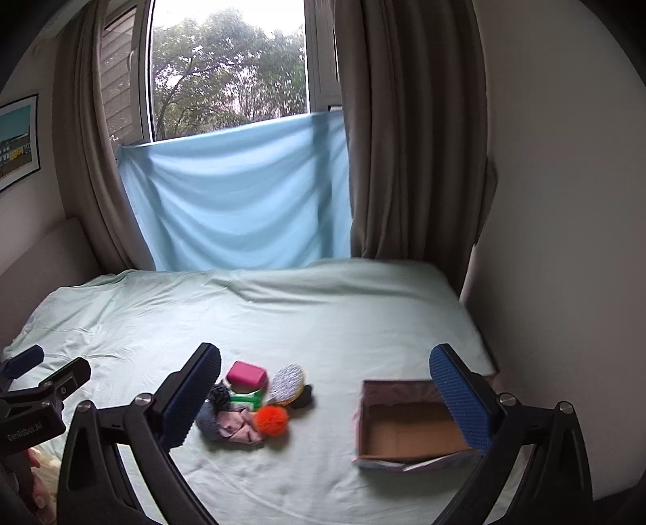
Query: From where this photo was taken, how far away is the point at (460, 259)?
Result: 84.3 centimeters.
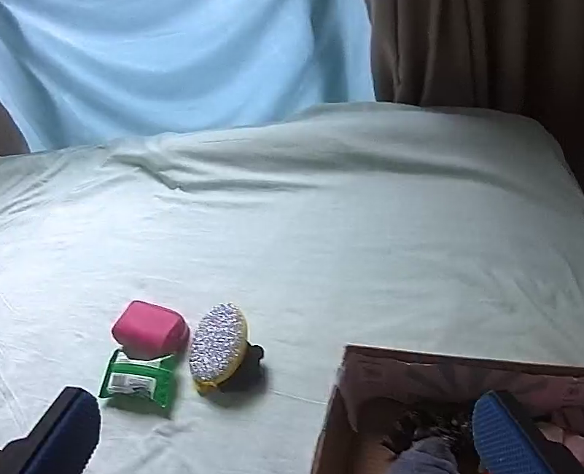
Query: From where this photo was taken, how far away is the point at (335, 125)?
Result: 71.4 centimeters.
